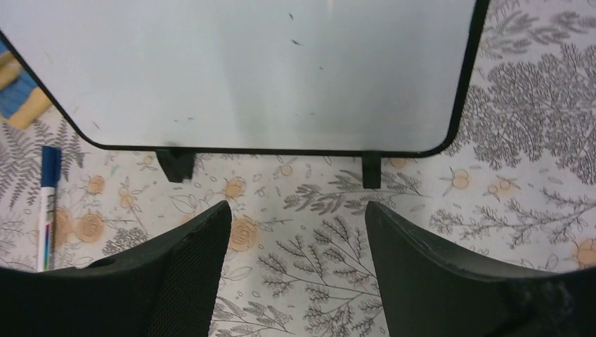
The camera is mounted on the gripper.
Along the direction of approach, how far does the whiteboard located at 222,74 lie ahead of the tips (cm)? Answer in a sentence.

Only counting the approach direction, the whiteboard located at 222,74 is forward of the fingertip plane by 8.5 cm.

How far must the end effector move forward until its tips are level with the blue cap located at 50,152 (cm)? Answer in a sentence.

Measured along the approach axis, the fingertips are short of the blue cap located at 50,152 by 11.8 cm.

Could you work out how far sideways the hand must move to line up with the blue cap located at 50,152 (cm)? Answer in a sentence.

The lateral shift required before the jaws line up with the blue cap located at 50,152 is 24.1 cm to the left.

